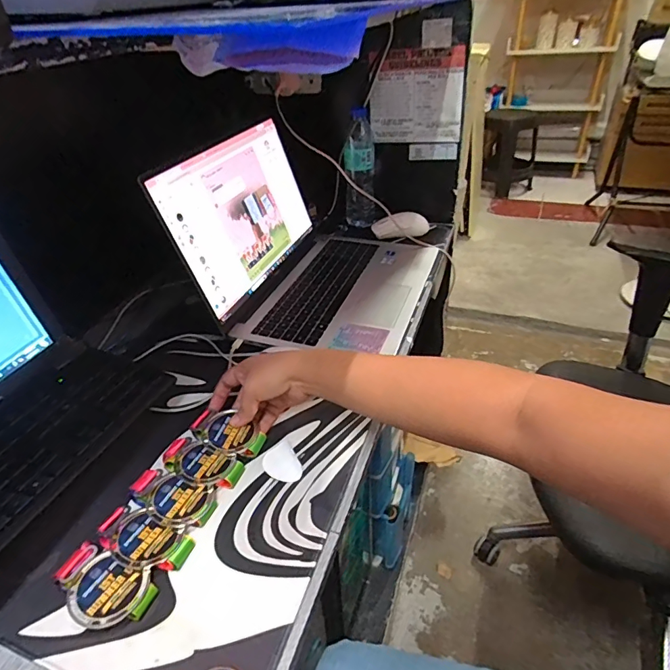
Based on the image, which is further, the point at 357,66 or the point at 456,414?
the point at 357,66

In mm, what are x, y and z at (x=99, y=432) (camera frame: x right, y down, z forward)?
(-267, 110, 511)

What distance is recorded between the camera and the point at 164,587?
39.3cm

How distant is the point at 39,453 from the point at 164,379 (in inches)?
6.23

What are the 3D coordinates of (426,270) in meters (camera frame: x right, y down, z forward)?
(0.154, -0.109, 0.763)

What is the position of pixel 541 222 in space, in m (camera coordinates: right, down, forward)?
(0.997, -0.543, 2.182)

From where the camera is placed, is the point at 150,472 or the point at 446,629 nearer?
the point at 150,472

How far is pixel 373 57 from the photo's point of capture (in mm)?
811

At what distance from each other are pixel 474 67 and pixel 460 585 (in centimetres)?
192.5

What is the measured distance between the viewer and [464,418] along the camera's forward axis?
0.394 meters

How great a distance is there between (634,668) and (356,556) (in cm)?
55.5

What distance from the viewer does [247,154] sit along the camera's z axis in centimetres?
74.1

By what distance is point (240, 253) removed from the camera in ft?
2.320

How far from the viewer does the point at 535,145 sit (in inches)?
99.81

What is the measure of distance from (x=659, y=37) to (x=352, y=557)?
2.242 meters

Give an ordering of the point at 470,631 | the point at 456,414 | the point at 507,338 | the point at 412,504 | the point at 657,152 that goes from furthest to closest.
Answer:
the point at 657,152
the point at 507,338
the point at 412,504
the point at 470,631
the point at 456,414

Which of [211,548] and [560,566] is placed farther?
[560,566]

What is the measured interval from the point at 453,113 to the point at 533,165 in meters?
2.028

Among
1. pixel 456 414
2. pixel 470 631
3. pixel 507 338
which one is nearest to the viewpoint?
pixel 456 414

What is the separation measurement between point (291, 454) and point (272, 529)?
0.258ft

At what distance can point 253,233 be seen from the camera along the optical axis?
736 mm

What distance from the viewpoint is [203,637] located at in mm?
361

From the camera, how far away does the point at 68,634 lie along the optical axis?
0.368 m
